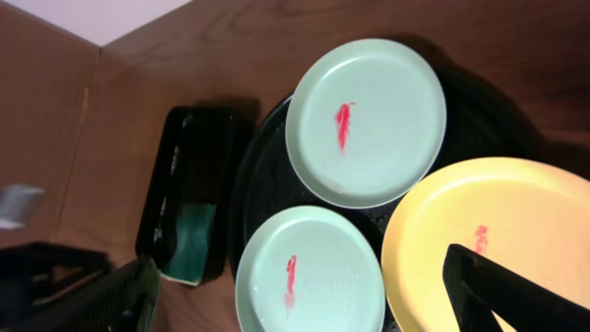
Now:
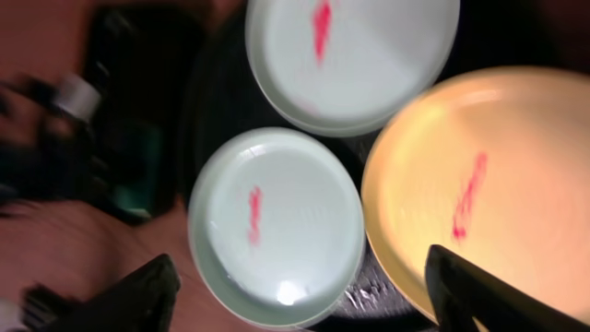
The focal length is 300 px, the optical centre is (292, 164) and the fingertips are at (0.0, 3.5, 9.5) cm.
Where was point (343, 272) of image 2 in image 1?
[369, 330]
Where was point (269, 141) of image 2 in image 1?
[303, 216]
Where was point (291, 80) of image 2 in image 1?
[321, 166]
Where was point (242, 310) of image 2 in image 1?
out of view
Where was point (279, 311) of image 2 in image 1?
out of view
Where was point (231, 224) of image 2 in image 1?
[271, 289]
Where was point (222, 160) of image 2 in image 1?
[265, 233]
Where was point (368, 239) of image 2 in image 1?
[387, 301]
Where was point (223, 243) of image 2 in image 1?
[263, 305]
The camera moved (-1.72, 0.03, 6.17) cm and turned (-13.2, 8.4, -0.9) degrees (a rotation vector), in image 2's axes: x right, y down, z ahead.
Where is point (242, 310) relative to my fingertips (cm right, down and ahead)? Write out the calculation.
Same point in image 1: out of view, so can't triangulate
Estimated depth ≈ 29.2 cm
Right of the camera = (x - centre x) * depth / focal length = (242 - 292) * 29.2 / 300 = -4.9 cm
Down from the camera = (y - centre y) * depth / focal length = (310 - 164) * 29.2 / 300 = 14.2 cm
From the fingertips = (right, down, depth) - fingertips = (-4.9, 14.2, 29.2) - (0.0, 3.5, 9.5) = (-4.9, 10.7, 19.7) cm
Is that point where the fingertips would close? no
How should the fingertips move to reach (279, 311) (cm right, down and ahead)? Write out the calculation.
Same point in image 1: out of view, so can't triangulate
Estimated depth ≈ 28.8 cm
Right of the camera = (x - centre x) * depth / focal length = (279 - 292) * 28.8 / 300 = -1.2 cm
Down from the camera = (y - centre y) * depth / focal length = (311 - 164) * 28.8 / 300 = 14.1 cm
From the fingertips = (right, down, depth) - fingertips = (-1.2, 14.1, 28.8) - (0.0, 3.5, 9.5) = (-1.2, 10.6, 19.3) cm
Is that point where the fingertips would close? no
